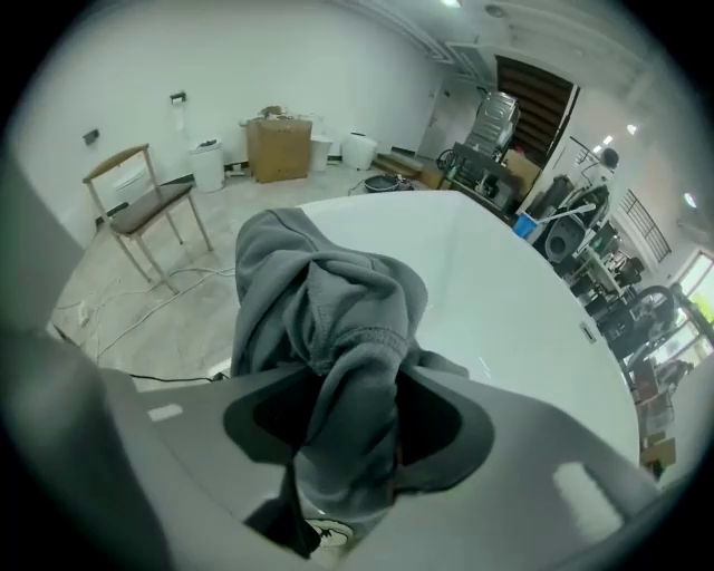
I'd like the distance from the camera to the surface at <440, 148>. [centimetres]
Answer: The camera is separated from the surface at <440, 148> by 355.6cm.
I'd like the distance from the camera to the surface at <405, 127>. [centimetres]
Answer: The camera is separated from the surface at <405, 127> by 268.0cm.
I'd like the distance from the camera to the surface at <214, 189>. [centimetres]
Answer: The camera is separated from the surface at <214, 189> by 127.3cm.
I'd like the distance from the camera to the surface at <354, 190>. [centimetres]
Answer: The camera is separated from the surface at <354, 190> by 177.7cm.
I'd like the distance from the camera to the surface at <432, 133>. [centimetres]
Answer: The camera is separated from the surface at <432, 133> by 309.7cm.
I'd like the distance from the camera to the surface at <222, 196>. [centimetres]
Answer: The camera is separated from the surface at <222, 196> by 123.7cm.
